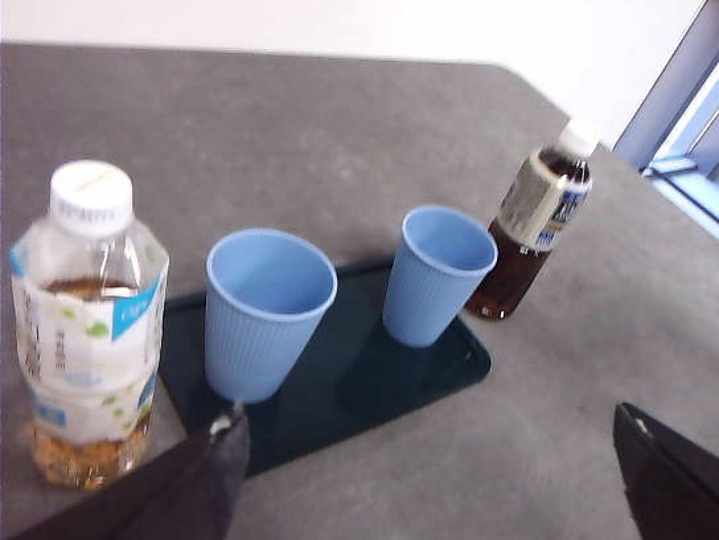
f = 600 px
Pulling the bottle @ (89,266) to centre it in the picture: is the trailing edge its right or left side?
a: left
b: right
a
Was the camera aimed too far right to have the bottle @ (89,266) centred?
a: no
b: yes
b
